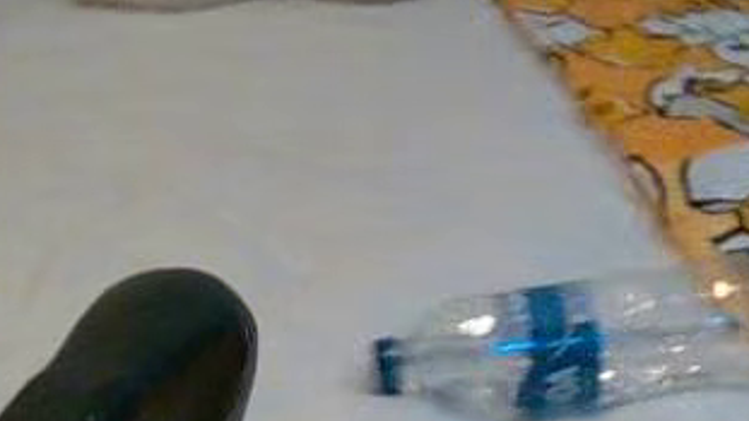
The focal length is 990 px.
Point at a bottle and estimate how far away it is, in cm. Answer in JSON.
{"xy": [562, 350], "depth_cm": 46.6}
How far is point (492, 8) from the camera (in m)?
1.208
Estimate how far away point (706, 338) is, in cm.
52.2
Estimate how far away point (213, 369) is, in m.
0.092
